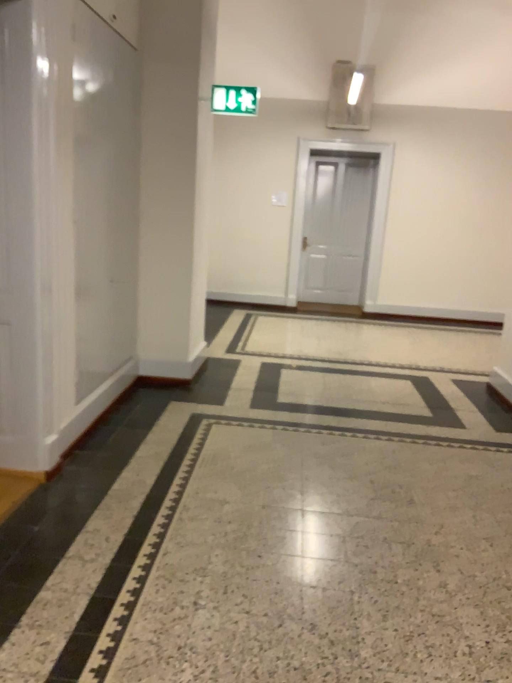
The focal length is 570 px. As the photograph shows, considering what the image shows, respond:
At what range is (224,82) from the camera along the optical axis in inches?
191

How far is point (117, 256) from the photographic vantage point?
13.3 ft

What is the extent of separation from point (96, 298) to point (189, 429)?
1046mm

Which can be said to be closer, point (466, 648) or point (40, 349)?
point (466, 648)

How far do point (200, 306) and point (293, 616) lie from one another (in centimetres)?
313

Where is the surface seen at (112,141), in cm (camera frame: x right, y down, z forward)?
(-92, -123, 368)

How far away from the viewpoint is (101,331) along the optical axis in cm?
378

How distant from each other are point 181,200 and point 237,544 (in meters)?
2.78

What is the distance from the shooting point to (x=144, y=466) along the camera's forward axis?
323cm

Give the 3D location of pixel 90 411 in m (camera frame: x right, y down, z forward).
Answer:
(-1.02, 0.48, 3.56)

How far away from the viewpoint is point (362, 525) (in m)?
2.78

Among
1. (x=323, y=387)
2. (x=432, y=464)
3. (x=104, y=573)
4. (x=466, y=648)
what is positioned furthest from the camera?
(x=323, y=387)

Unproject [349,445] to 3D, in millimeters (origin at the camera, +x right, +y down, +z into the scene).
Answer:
(614, 726, 3732)

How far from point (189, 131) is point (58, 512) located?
2.94 metres

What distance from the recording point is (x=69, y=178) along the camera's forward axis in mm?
2916

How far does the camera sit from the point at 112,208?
12.5 feet

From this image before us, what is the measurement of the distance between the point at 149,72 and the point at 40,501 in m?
3.11

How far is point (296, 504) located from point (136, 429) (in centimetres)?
130

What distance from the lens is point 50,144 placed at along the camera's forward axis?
2.75 meters

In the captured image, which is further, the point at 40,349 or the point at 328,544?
the point at 40,349

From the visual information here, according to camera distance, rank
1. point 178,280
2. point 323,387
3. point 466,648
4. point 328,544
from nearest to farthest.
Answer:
point 466,648, point 328,544, point 178,280, point 323,387

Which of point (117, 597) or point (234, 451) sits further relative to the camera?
point (234, 451)

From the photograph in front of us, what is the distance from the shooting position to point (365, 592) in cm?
230
